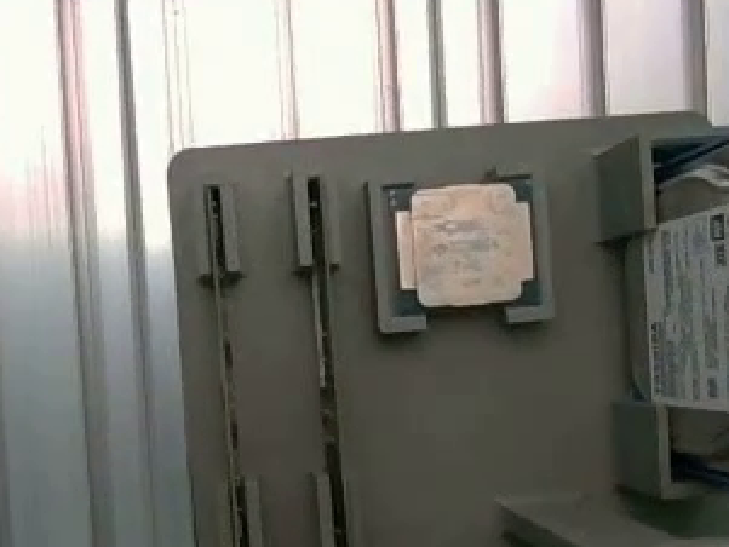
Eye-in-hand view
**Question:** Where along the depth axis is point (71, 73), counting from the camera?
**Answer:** 0.370 meters.

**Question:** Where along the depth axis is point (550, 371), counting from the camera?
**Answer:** 0.372 meters.

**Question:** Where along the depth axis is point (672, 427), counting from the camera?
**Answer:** 0.341 meters.

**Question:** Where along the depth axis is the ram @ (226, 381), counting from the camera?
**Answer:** 0.350 meters.

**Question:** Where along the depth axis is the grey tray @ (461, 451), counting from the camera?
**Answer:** 0.364 meters.

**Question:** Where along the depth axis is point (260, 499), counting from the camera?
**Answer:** 0.351 meters.

